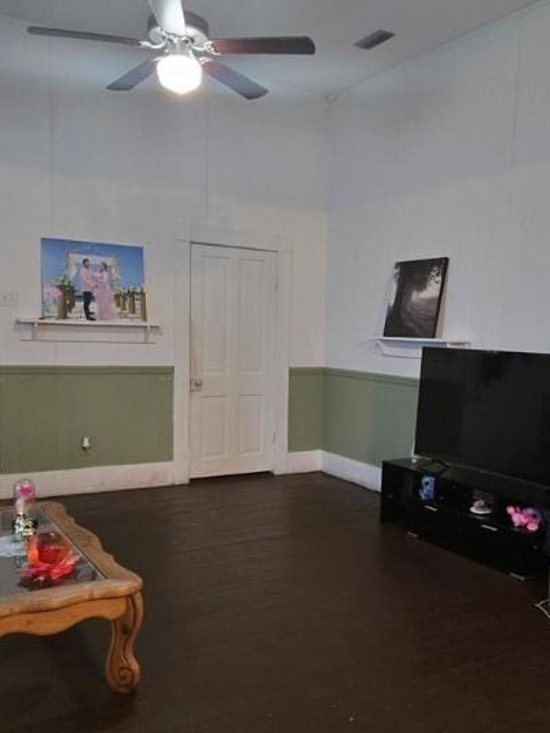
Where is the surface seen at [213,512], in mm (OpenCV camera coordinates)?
(-467, 1124, 5081)

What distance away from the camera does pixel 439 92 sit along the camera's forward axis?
528cm

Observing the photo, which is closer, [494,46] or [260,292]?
[494,46]

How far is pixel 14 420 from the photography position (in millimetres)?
5349

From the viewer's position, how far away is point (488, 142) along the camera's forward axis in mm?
4814

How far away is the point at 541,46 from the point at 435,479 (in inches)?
115

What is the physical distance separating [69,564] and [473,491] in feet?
8.79

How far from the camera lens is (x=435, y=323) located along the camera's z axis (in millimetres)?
5163

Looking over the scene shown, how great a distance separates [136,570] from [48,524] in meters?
0.79

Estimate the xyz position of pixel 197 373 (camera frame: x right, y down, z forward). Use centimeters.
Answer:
(-70, 7, 607)

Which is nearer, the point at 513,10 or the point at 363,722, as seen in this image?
the point at 363,722

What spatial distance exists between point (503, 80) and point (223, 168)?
2492 millimetres

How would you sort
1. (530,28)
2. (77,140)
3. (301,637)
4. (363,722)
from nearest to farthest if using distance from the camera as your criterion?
(363,722), (301,637), (530,28), (77,140)

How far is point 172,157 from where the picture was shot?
5.89 m

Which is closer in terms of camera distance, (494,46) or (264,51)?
(264,51)

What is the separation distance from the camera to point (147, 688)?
8.42 ft

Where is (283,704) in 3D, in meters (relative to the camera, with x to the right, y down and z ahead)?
(0.03, 1.28, 2.44)

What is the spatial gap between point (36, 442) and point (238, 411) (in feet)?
5.92

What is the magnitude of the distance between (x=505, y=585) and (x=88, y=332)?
3.75m

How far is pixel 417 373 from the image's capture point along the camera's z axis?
17.7 feet

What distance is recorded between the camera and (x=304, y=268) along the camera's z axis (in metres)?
6.56

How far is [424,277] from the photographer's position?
532cm

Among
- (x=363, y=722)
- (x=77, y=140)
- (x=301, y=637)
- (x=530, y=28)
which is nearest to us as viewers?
(x=363, y=722)
